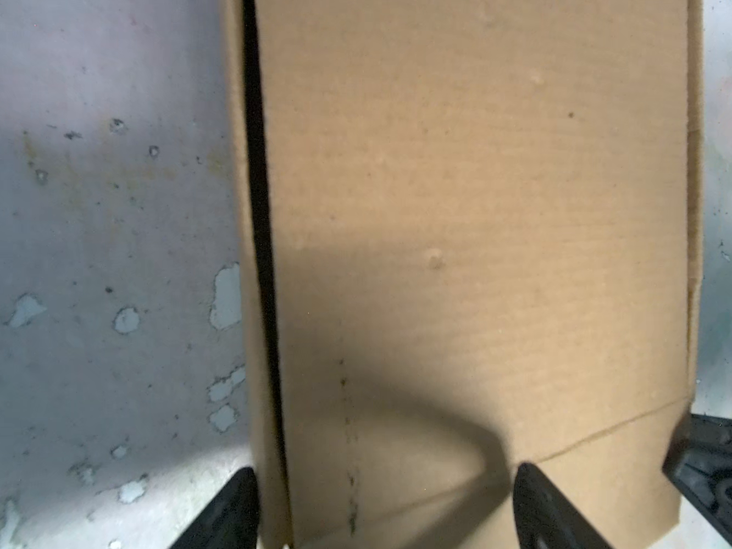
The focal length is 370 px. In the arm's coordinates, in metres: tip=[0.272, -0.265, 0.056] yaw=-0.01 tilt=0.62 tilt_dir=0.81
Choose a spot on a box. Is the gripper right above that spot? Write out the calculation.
Box: pixel (463, 55)
Spot straight below the gripper: (382, 482)
Error right in the picture ≈ 0.018 m
Error up in the picture ≈ 0.100 m
Picture right, in the arm's axes = (cos(yaw), sin(yaw)) = (cos(-0.01), sin(-0.01)) = (1.000, -0.010)
Picture up, in the arm's axes = (-sin(yaw), cos(yaw)) = (0.010, 1.000)
Move = error right × picture right + error up × picture up = 0.018 × (1.000, -0.010) + 0.100 × (0.010, 1.000) = (0.019, 0.100) m
New position = tip + move = (0.272, -0.265) + (0.019, 0.100) = (0.291, -0.165) m
Length of the move = √(0.019² + 0.100²) = 0.102 m
Lined up (within 0.02 m)? 0.102 ≥ 0.02, so no
